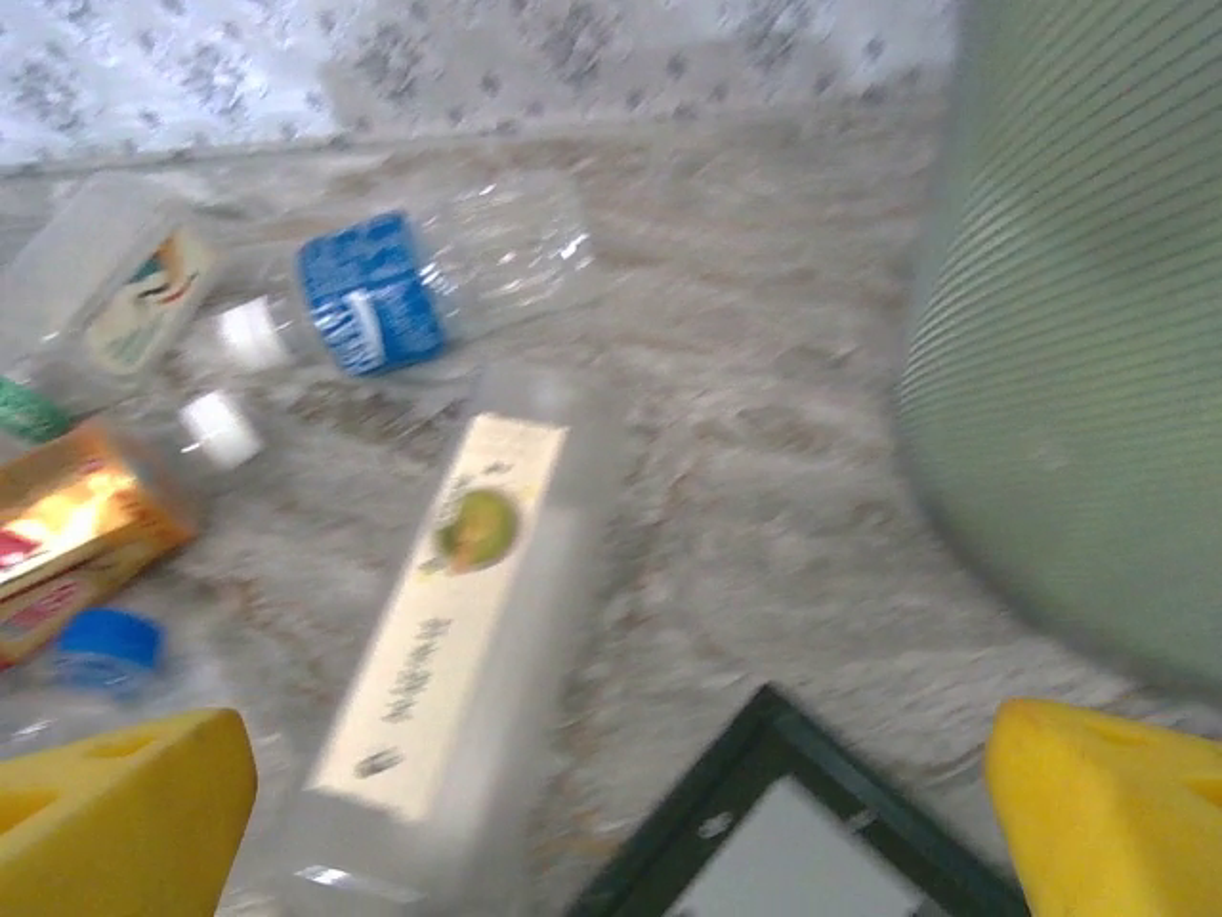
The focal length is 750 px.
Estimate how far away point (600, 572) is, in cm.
28.0
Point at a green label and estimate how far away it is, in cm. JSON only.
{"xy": [31, 419], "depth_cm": 32.2}
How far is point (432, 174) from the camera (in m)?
0.44
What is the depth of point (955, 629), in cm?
25.1
